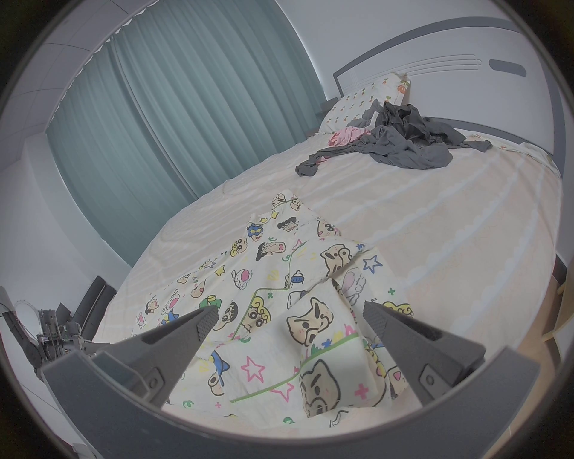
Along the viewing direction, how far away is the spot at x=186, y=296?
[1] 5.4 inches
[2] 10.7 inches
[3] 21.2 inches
[2]
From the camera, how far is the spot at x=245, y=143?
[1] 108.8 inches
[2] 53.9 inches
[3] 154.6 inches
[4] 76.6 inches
[2]
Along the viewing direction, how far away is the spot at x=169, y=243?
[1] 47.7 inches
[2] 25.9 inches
[2]
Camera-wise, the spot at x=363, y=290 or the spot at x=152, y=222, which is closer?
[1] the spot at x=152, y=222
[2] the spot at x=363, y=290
[2]
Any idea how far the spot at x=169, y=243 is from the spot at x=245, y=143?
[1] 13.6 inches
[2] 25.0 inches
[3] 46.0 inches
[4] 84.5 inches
[3]
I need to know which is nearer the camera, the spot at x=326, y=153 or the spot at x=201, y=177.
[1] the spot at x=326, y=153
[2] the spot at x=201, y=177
[1]
